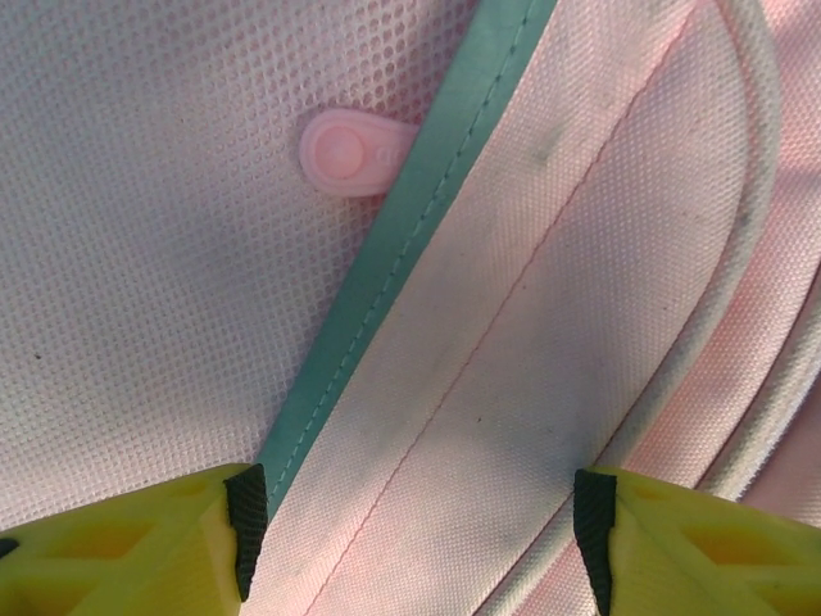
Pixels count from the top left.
offset fingertips→the student bag at pixel (155, 257), gripper frame, all three axes
(Unit: inches) Roughly is fine. Use a full sentence.
Answer:
Expressed in the hand's own frame, the displacement to the student bag at pixel (155, 257) is 2in to the left, 2in up and 1in forward.
